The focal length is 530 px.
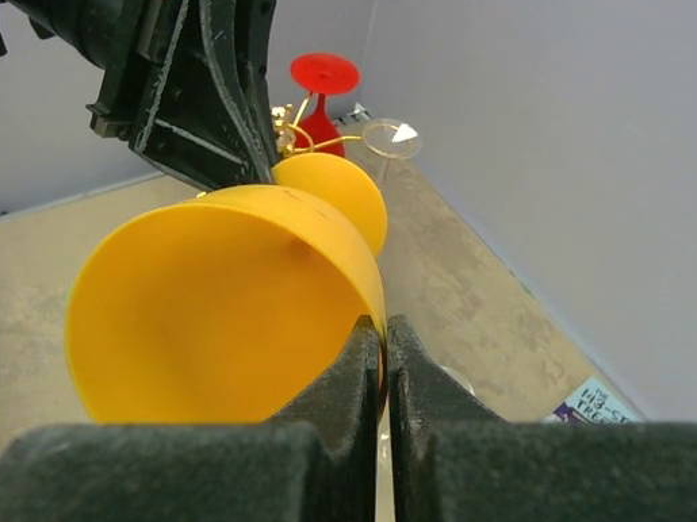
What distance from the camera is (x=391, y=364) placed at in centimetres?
10.5

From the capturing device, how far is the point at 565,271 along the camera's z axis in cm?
76.5

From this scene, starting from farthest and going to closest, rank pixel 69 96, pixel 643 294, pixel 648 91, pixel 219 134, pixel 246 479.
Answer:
pixel 69 96 → pixel 643 294 → pixel 648 91 → pixel 219 134 → pixel 246 479

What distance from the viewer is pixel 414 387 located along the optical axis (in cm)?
9.1

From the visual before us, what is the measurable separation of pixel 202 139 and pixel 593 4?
0.53 meters

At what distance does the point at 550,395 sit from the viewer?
718mm

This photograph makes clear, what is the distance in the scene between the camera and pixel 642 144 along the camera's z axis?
600 mm

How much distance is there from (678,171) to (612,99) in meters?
0.12

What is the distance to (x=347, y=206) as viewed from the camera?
0.29m

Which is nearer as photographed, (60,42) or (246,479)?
(246,479)

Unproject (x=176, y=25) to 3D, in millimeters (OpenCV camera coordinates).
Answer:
(-81, -111, 255)

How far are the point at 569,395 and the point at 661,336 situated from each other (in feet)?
0.48

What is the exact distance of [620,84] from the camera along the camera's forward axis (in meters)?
0.60

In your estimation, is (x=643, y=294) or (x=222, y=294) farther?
(x=643, y=294)

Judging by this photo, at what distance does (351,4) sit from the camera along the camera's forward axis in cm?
88.5

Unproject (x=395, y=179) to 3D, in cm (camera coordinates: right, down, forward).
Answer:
(8.5, -14.4, 93.9)

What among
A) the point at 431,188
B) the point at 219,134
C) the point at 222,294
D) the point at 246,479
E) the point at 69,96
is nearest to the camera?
the point at 246,479

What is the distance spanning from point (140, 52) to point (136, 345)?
16.7cm

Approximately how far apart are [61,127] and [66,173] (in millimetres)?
83

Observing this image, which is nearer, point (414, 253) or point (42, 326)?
point (42, 326)

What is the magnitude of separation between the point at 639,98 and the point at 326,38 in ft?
1.74

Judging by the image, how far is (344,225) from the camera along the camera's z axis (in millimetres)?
168

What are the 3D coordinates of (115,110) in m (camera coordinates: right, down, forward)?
(-0.117, -0.076, 0.276)
